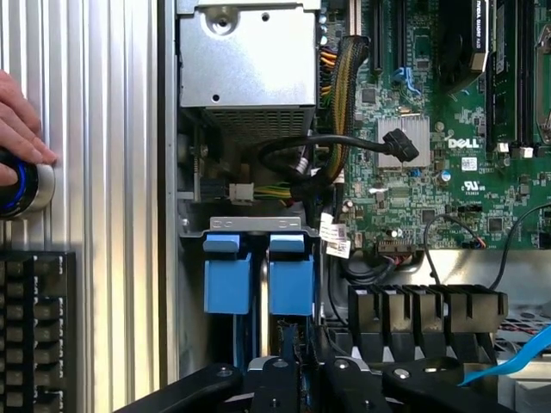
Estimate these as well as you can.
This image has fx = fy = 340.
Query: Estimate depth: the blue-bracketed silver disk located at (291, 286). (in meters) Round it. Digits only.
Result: 0.16
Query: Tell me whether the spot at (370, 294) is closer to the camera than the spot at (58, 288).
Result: Yep.
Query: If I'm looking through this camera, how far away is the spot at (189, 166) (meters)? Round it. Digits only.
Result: 0.18
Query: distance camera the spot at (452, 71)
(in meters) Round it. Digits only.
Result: 0.25
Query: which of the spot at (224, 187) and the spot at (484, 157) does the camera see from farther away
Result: spot at (484, 157)
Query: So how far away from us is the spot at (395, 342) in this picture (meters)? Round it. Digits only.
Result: 0.22
